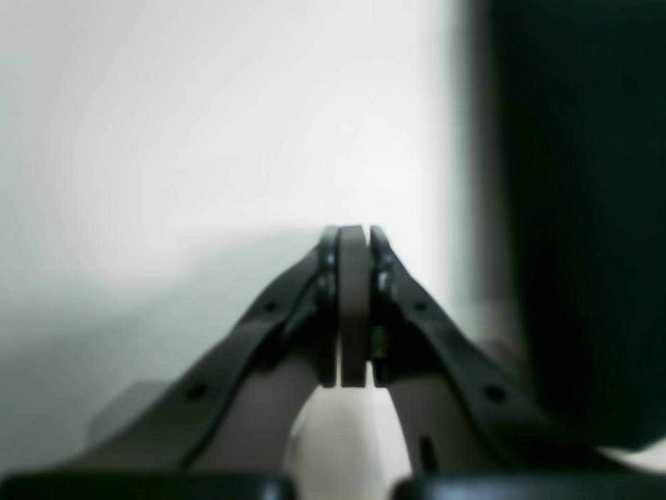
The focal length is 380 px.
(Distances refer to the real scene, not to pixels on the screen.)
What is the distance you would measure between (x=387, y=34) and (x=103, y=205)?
4.47 inches

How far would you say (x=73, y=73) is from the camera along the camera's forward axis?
0.433 feet

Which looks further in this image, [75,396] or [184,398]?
[75,396]

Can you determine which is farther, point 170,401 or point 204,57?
point 204,57

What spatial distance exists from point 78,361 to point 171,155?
0.244 feet

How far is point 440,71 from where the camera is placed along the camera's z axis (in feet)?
0.433

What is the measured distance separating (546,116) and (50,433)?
0.662 feet

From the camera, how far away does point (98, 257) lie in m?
0.127

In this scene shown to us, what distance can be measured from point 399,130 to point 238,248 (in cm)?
6.8

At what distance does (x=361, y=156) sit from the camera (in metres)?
0.129

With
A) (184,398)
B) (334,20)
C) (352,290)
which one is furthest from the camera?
(334,20)

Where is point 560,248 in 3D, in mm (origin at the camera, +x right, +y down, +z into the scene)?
(84, 0, 135)

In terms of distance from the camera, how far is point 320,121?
13.0 centimetres

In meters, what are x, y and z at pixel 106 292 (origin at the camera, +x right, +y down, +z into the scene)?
(-0.074, 0.014, 0.127)

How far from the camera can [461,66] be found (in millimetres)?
133

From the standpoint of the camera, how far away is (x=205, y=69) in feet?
0.434

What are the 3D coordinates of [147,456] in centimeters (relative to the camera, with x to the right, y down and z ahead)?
(-2.4, 2.7, 5.0)

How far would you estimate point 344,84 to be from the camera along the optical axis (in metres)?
0.131

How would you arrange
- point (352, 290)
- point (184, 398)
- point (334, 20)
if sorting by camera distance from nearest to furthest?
point (184, 398) < point (352, 290) < point (334, 20)

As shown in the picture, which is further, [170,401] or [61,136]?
[61,136]

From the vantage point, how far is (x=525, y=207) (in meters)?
0.134

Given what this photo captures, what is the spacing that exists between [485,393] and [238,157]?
105 mm

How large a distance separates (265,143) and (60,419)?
4.42 inches
